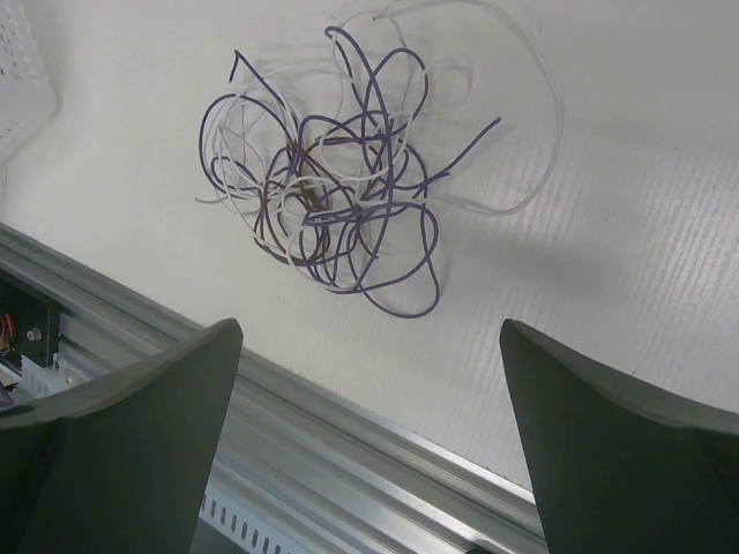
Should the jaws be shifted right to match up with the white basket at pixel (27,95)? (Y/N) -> N
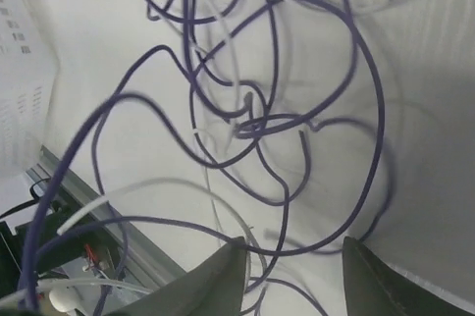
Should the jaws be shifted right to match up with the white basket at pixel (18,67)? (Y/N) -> N
